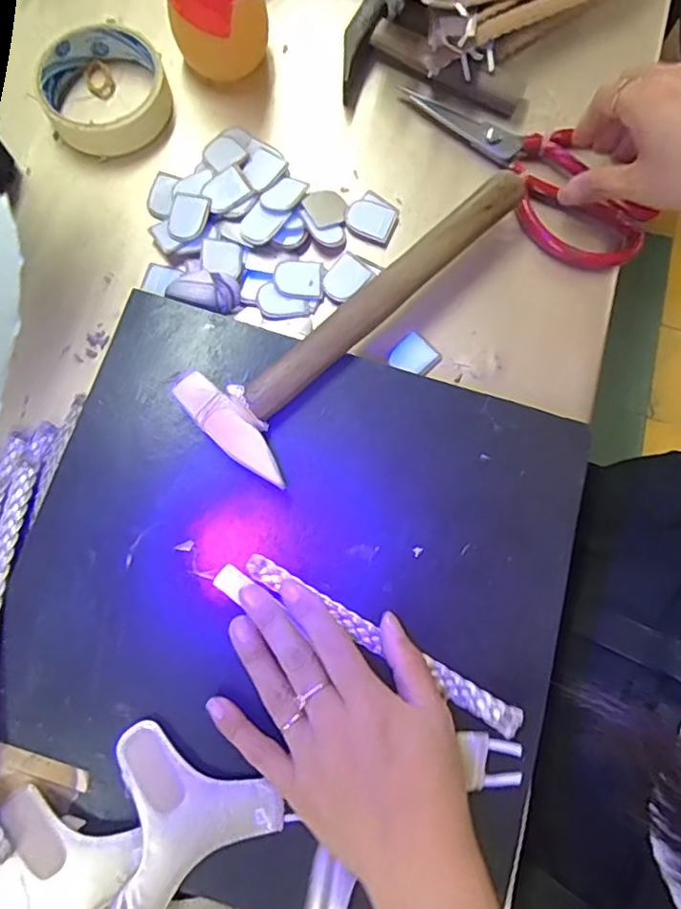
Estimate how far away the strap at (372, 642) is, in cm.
31.7
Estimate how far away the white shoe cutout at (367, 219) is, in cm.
39.4
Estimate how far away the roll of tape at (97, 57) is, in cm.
40.4
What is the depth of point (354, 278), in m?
0.38
